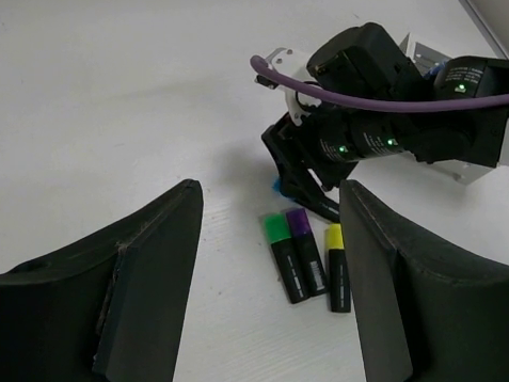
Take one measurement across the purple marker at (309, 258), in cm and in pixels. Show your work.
Actual size ~ 10.2 cm
Edges: (294, 210), (320, 293)
Size in pixels = sqrt((320 - 294)**2 + (293 - 210)**2) = 87 px
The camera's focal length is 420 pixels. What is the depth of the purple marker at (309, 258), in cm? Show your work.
Distance = focal length * actual size / size in pixels = 420 * 10.2 / 87 = 49.2 cm
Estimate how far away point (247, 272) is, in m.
0.483
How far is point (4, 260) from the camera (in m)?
0.421
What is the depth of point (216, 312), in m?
0.454
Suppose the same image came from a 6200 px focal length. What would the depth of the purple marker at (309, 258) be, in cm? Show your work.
Distance = focal length * actual size / size in pixels = 6200 * 10.2 / 87 = 726.9 cm
